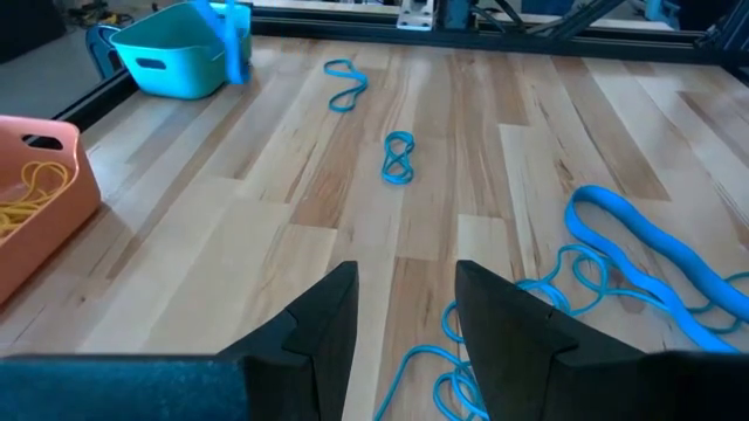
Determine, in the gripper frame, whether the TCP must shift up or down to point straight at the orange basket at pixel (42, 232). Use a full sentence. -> To aim directly at the orange basket at pixel (42, 232), the end effector must shift, in its own frame, down.
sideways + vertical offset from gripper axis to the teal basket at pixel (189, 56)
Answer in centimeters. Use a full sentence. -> To center the teal basket at pixel (189, 56) on the tool axis, the gripper moves 19.9 cm to the left and 7.5 cm up.
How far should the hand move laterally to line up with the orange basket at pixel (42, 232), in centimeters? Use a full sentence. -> Seen from the wrist camera, the orange basket at pixel (42, 232) is offset from the fingertips by 22.4 cm to the left.
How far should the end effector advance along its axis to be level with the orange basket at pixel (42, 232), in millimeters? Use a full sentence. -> To be level with the orange basket at pixel (42, 232), the gripper must still advance 123 mm.
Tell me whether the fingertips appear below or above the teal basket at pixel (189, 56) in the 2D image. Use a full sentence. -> The fingertips appear below the teal basket at pixel (189, 56) in the 2D image.
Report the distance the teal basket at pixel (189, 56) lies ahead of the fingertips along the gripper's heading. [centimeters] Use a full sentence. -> Measured along the approach axis, the fingertips are short of the teal basket at pixel (189, 56) by 30.9 cm.
